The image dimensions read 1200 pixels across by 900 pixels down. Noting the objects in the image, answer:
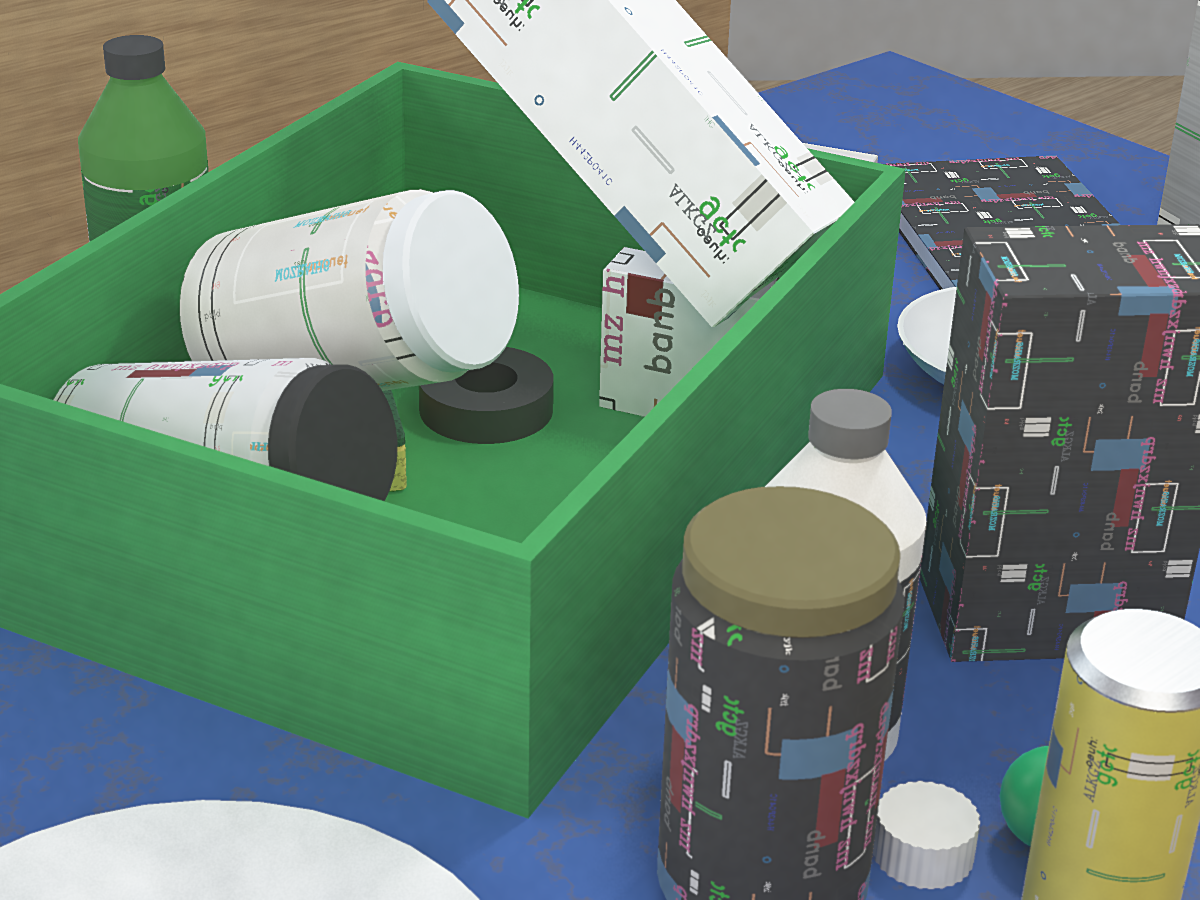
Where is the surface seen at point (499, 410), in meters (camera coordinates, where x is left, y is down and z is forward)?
(0.050, -0.020, 1.008)

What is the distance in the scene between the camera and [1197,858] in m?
0.78

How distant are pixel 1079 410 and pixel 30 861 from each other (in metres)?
0.44

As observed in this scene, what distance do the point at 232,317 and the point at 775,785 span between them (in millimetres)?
368

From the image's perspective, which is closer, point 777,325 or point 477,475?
point 777,325

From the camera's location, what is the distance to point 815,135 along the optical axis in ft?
4.52

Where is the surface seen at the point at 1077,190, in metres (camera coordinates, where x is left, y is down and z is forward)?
(-0.299, -0.162, 1.275)

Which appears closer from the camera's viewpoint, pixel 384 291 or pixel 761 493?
pixel 761 493

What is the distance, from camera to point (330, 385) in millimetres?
848

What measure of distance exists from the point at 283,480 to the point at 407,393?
0.975 ft

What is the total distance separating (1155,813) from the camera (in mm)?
665

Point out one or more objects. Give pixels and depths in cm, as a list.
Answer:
- jar (359,289): 87.3 cm

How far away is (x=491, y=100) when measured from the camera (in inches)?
43.91

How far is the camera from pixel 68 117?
1290 mm

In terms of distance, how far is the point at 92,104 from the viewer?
1298 mm

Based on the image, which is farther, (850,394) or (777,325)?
(777,325)

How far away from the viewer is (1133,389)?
0.81 meters

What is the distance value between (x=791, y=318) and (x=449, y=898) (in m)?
0.33
